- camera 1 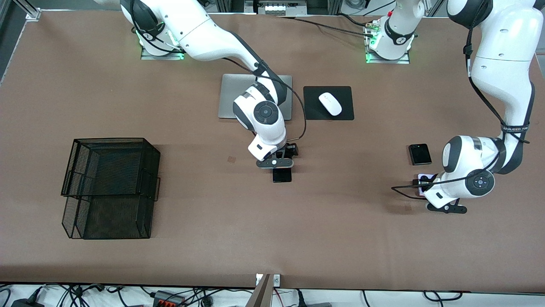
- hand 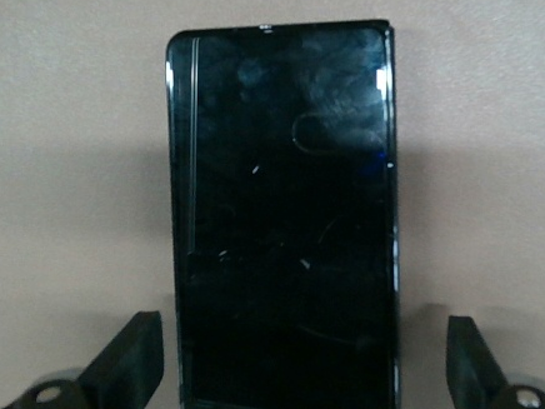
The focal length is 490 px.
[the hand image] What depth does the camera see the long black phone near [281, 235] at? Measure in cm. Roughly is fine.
14cm
